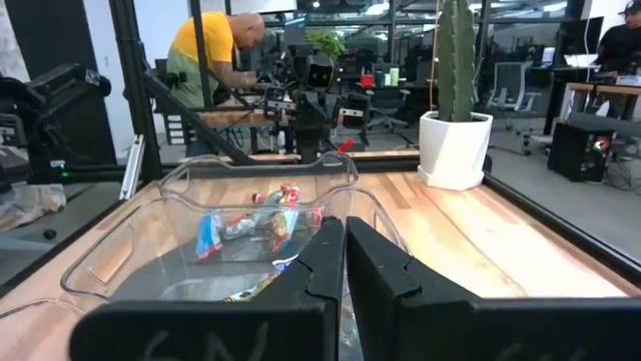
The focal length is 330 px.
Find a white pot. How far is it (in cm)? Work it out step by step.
Pixel: (453, 143)
Edges: (453, 188), (456, 122)
Size in the image = sqrt((456 - 453)**2 + (188 - 122)**2) = 66 px
Real size ~ 13.3 cm
Distance = focal length * real size / size in the image = 330 * 13.3 / 66 = 66.5 cm
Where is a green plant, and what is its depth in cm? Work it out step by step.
Pixel: (455, 35)
Edges: (439, 61), (473, 61)
Size in the image = 473 - 439 = 34 px
Real size ~ 6.1 cm
Distance = focal length * real size / size in the image = 330 * 6.1 / 34 = 59.2 cm
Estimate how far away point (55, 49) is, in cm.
267.0
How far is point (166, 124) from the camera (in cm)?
176.6
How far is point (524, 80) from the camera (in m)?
4.452
